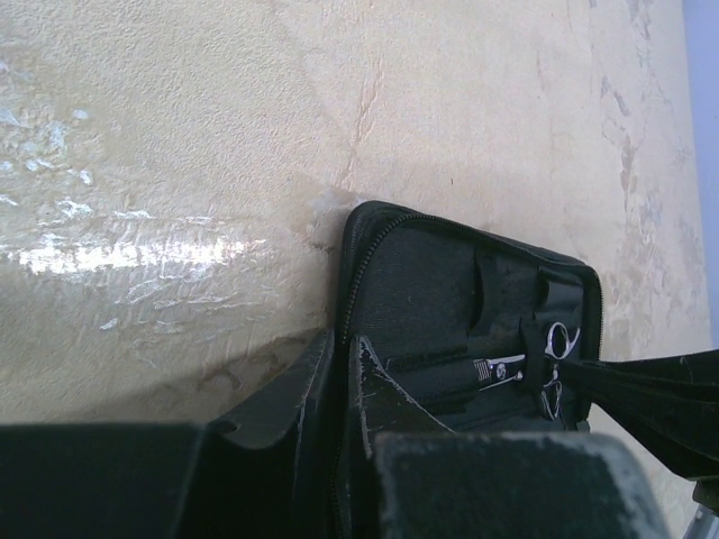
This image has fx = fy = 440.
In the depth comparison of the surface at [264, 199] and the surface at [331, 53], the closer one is the surface at [264, 199].
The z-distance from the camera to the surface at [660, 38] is 49.5 cm.
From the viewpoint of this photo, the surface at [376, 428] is 7.3 cm away.
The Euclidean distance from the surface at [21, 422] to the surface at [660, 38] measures 64.8 cm.
